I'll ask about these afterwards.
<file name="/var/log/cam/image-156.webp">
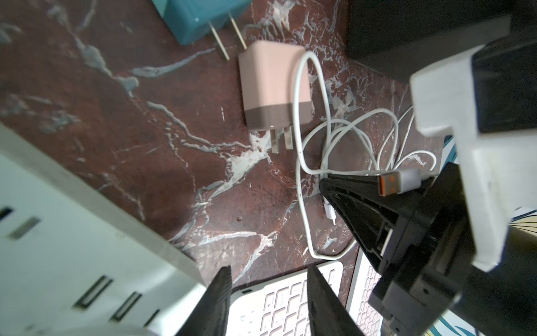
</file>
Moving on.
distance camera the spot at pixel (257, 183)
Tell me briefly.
Looks like 140 millimetres.

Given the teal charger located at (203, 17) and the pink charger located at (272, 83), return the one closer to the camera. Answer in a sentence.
The teal charger is closer to the camera.

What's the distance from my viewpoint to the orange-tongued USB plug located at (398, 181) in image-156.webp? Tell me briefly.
Close to 124 millimetres.

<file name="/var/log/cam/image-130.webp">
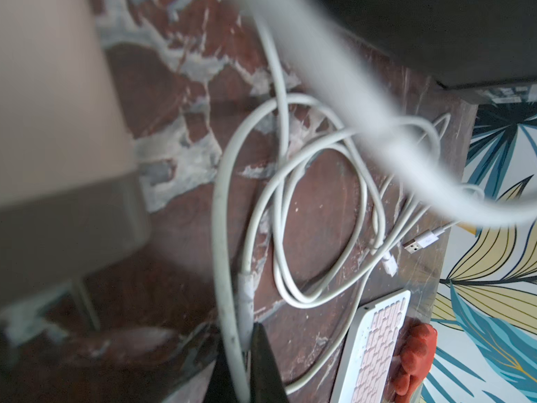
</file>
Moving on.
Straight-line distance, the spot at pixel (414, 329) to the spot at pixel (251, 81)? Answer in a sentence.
It comes to 419 millimetres.

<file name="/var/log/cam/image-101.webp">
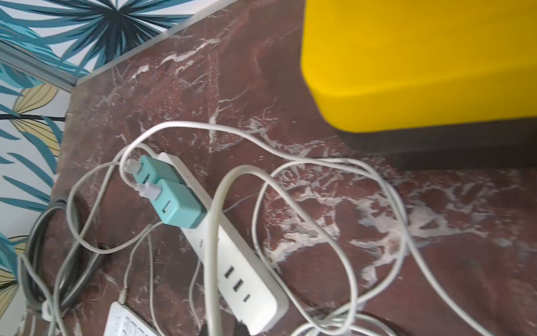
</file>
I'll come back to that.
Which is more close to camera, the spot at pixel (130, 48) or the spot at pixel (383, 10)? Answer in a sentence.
The closer one is the spot at pixel (383, 10).

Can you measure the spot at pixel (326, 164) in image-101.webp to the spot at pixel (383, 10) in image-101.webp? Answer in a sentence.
I'd say 171 millimetres.

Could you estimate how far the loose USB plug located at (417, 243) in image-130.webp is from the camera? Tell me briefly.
285 millimetres from the camera.

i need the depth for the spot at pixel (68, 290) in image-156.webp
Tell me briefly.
68 millimetres.

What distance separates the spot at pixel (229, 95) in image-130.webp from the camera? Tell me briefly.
75 millimetres from the camera.

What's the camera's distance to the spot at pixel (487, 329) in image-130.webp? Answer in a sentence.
I'd estimate 502 millimetres.

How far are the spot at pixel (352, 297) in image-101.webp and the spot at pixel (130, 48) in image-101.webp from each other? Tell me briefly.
About 549 millimetres apart.

